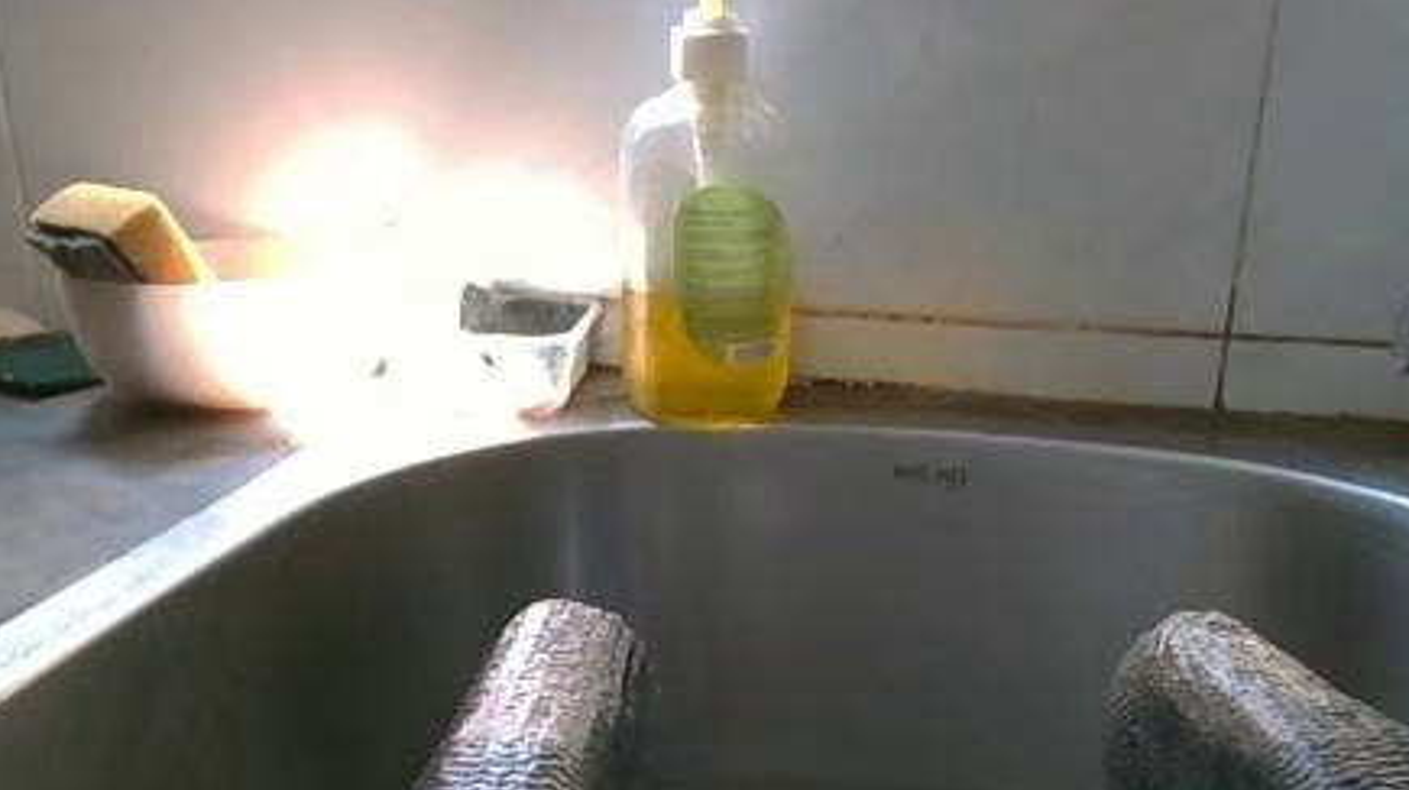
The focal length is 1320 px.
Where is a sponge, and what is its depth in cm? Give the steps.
Pixel: (98, 231)
Opposite edges: (118, 281), (122, 190)
Size in pixels = √((122 − 118)² + (281 − 190)²) = 91 px
True size ≈ 3.6 cm
Depth = focal length × true size / size in pixels = 1320 × 3.6 / 91 = 52.2 cm
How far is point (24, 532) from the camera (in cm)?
41.2
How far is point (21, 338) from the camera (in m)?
0.630
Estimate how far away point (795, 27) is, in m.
0.552
